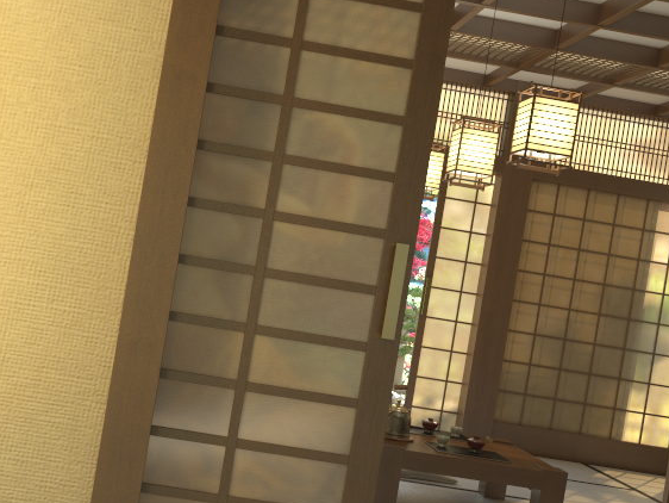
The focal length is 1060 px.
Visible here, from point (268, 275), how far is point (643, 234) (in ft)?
20.8

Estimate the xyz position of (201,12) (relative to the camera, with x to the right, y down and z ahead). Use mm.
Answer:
(-391, -703, 3094)

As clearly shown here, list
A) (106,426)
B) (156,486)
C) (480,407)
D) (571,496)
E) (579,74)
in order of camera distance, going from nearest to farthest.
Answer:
(106,426)
(156,486)
(571,496)
(579,74)
(480,407)

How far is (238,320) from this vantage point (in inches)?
129

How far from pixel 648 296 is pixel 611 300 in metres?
0.32

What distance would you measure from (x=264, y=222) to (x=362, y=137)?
408mm

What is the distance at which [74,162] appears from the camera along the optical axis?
3.08 metres

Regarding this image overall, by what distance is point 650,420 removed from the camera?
903cm

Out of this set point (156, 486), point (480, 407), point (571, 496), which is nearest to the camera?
point (156, 486)

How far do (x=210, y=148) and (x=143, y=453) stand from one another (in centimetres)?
95

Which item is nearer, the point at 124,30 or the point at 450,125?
the point at 124,30

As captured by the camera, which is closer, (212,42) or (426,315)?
(212,42)

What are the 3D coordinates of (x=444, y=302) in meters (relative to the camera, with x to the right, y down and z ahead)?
(0.90, 0.42, 8.87)

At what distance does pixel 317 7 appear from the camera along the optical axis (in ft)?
10.9

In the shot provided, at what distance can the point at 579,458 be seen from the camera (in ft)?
29.1

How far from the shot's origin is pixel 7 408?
3.05 m

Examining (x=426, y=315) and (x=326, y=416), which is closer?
(x=326, y=416)

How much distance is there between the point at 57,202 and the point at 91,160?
0.16 meters

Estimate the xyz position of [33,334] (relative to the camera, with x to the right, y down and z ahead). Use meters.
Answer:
(-0.89, 0.25, 3.06)

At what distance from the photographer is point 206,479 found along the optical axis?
3.27 m

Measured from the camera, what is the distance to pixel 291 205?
10.9ft

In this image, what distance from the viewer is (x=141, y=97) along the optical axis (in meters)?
3.11

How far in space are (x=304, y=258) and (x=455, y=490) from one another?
11.8 feet
